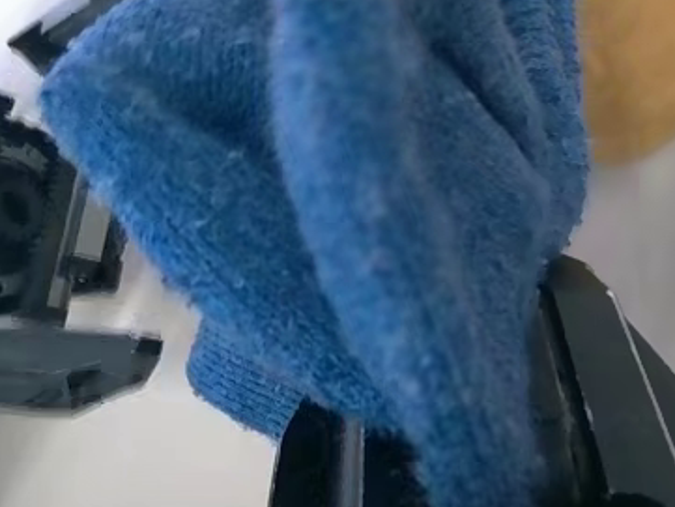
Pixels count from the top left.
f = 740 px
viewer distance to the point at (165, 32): 2.5 in
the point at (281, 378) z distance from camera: 2.6 in
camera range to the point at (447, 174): 2.6 in
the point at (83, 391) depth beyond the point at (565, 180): 3.2 in
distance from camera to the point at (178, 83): 2.5 in
